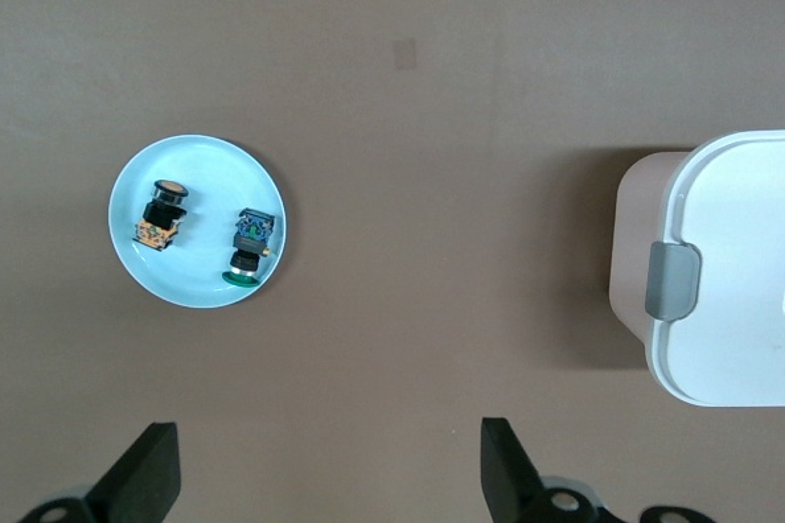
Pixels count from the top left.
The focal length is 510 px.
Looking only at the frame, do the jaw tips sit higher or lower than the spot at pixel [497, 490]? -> In the frame, the jaw tips appear higher than the spot at pixel [497, 490].
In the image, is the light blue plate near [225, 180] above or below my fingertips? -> The light blue plate near [225, 180] appears above the fingertips in the image.
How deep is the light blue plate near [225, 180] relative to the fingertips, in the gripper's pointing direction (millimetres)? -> 387 millimetres more.
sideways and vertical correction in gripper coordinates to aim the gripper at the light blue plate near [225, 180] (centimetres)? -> Move the gripper 14.0 centimetres to the left and 9.0 centimetres up.
